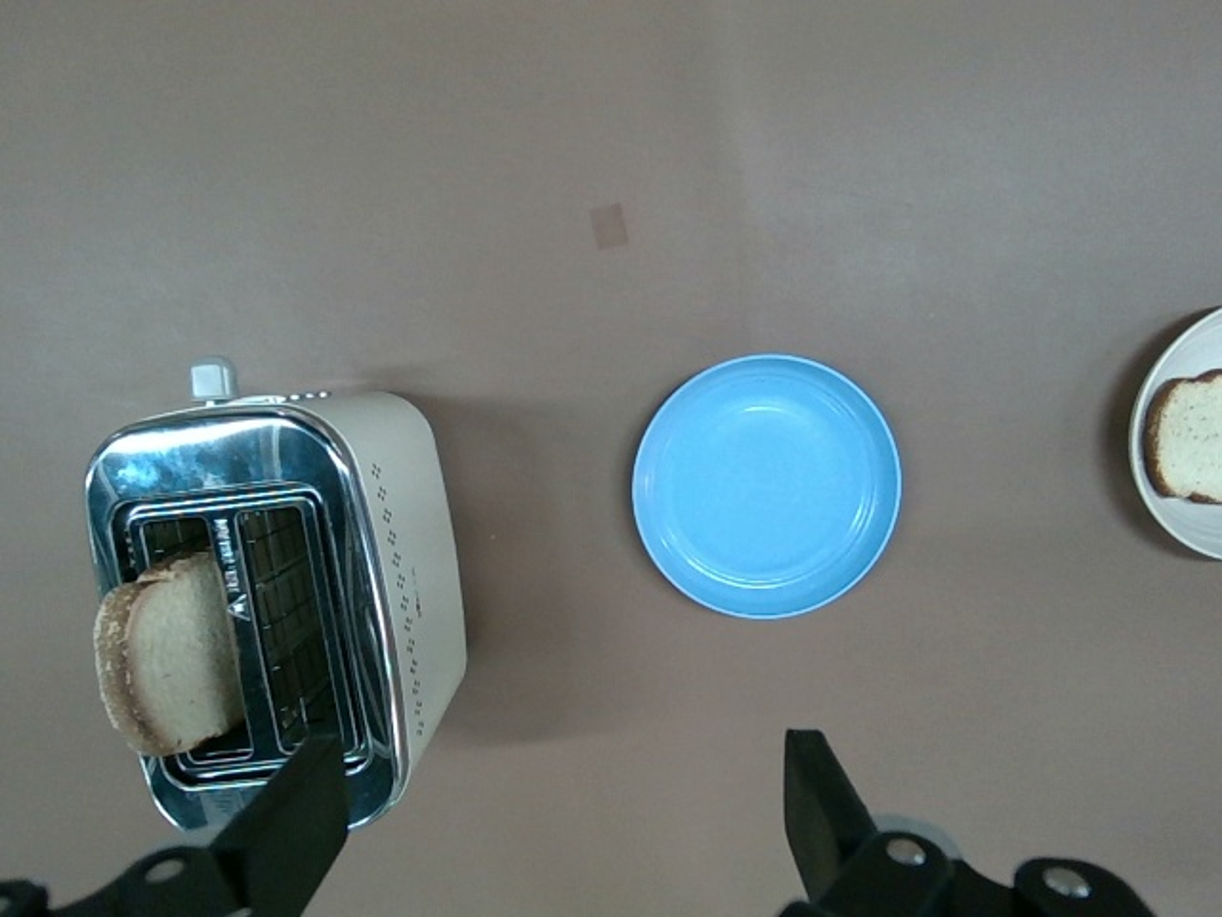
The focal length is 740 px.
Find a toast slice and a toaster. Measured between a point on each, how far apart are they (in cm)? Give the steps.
Toast slice: pixel (163, 631), depth ≈ 37.7 cm
Toaster: pixel (312, 495), depth ≈ 38.9 cm
Offset in the image plane ≈ 10.0 cm
Depth offset = 38.9 − 37.7 = 1.2 cm
Distance = √(offset in the image plane² + depth offset²) = √(10.0² + 1.2²) = 10.1 cm
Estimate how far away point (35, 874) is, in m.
0.62
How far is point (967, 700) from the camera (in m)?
0.59
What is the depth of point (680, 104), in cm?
53.2
